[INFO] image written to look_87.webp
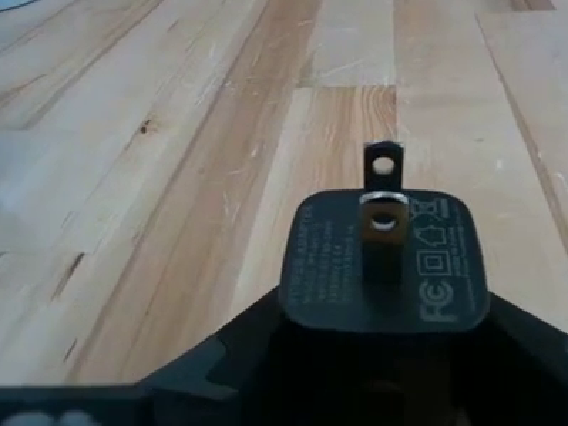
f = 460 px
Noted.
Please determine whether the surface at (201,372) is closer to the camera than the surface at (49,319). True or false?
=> True.
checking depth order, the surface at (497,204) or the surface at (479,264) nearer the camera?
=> It's the surface at (479,264).
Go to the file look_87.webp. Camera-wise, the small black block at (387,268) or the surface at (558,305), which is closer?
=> The small black block at (387,268) is nearer the lens.
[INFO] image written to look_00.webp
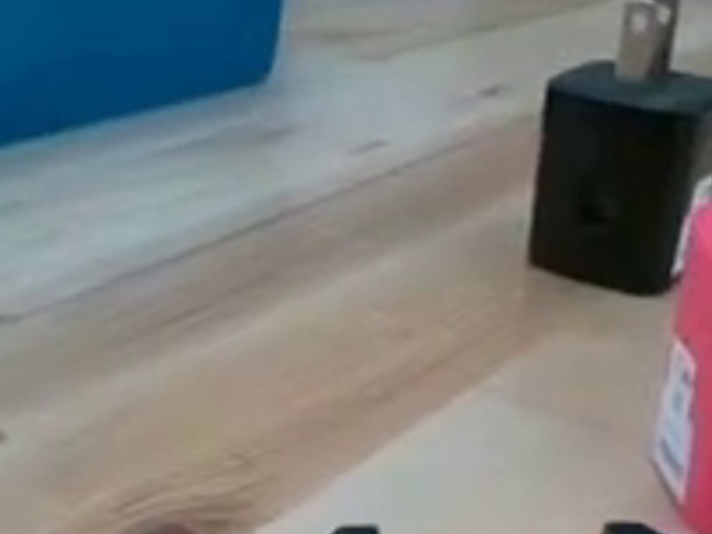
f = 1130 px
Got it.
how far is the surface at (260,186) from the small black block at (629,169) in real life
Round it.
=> I'd say 0.09 m.
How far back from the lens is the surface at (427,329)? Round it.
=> Around 0.21 m.
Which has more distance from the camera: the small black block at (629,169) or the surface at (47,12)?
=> The surface at (47,12) sits farther back.
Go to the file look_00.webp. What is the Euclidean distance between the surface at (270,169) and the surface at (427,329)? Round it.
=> My estimate is 0.09 m.
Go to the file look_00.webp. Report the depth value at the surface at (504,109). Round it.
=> It's 0.35 m away.
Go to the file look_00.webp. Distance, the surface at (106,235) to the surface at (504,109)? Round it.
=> They're about 0.15 m apart.
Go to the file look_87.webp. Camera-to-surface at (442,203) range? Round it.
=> It's roughly 0.09 m from the lens.
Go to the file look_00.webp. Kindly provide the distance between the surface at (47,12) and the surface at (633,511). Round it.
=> I'd say 0.20 m.
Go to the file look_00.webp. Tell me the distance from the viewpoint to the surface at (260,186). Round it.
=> The camera is 0.27 m from the surface at (260,186).
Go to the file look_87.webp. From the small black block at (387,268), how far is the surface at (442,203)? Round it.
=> It's about 0.02 m.
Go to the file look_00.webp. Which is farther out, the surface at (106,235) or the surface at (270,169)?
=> Farther: the surface at (270,169)
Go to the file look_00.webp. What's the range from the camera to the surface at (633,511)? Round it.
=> It's roughly 0.16 m from the lens.
